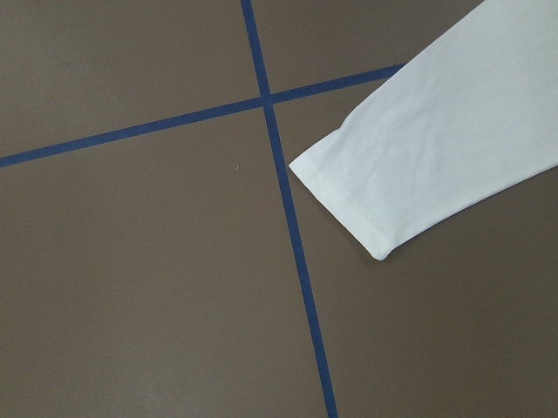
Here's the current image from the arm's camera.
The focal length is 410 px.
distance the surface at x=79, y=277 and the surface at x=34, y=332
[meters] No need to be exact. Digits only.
0.08
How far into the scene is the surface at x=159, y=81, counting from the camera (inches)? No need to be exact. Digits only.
16
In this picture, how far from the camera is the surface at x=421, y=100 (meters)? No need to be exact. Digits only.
0.39
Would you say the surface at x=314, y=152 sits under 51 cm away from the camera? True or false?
true
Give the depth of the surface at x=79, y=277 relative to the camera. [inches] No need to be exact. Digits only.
16
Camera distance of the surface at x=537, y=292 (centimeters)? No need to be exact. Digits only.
38
